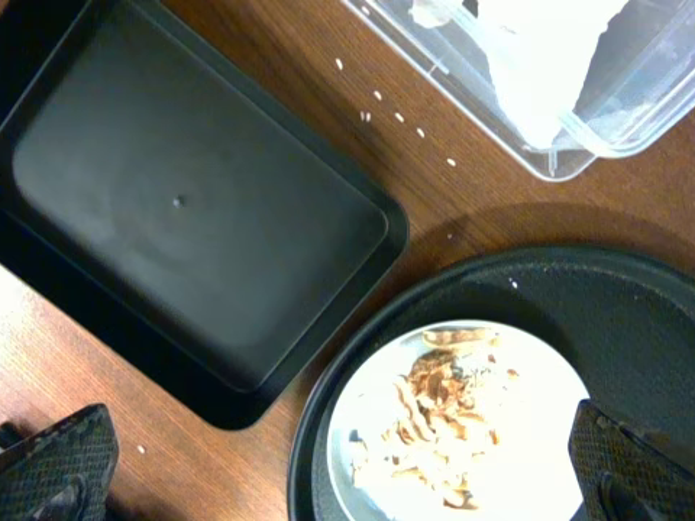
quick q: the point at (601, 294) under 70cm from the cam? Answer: Yes
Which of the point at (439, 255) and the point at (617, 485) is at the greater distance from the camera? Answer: point at (439, 255)
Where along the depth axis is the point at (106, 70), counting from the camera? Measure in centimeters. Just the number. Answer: 31.4
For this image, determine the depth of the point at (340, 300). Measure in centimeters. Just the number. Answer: 33.2
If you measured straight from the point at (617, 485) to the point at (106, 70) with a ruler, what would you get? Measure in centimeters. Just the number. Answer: 35.5
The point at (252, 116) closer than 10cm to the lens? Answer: No
